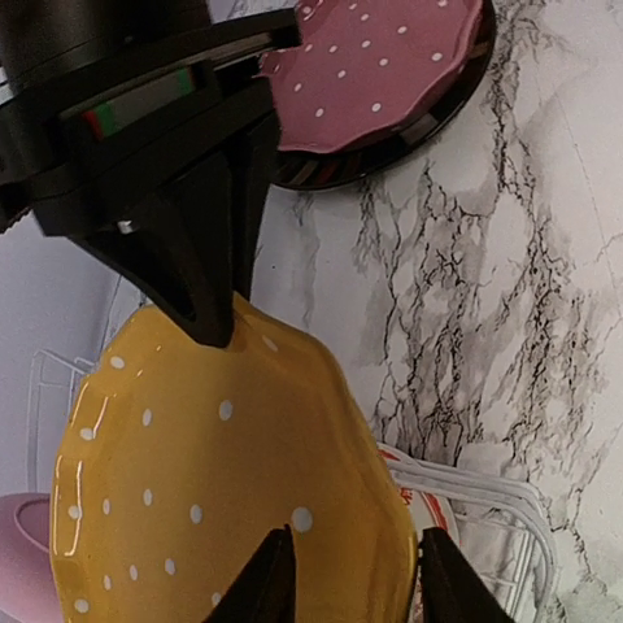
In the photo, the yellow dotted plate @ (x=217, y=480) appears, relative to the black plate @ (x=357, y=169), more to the left.
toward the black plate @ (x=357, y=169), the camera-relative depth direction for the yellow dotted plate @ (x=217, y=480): farther
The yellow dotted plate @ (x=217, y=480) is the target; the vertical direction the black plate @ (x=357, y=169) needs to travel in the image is down.
